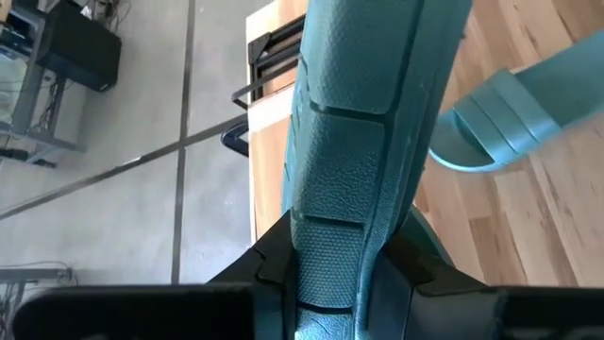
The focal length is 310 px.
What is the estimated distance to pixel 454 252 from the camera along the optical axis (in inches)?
15.83

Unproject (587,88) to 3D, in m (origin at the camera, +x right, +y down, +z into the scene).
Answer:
(0.344, -0.102, 0.367)

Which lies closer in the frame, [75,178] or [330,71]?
[330,71]

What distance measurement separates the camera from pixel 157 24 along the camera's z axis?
9.750ft

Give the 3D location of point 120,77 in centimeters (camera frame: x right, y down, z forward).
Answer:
(-184.8, -95.1, 304.3)

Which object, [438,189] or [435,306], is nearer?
[435,306]

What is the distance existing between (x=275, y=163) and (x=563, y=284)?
0.364 metres

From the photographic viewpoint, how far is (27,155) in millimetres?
3086

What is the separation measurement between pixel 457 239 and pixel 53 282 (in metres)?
3.194

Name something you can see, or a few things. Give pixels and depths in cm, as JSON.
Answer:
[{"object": "textured sole", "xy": [325, 255], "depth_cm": 7.8}]

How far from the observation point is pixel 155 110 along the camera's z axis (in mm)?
2536

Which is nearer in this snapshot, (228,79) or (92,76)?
(228,79)

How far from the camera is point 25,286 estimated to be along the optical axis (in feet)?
7.905

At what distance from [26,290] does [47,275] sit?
19.5cm

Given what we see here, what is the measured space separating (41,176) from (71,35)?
1.555 m

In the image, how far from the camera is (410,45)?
62 mm

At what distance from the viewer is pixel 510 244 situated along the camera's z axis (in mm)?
374

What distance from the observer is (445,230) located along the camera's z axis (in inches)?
16.31
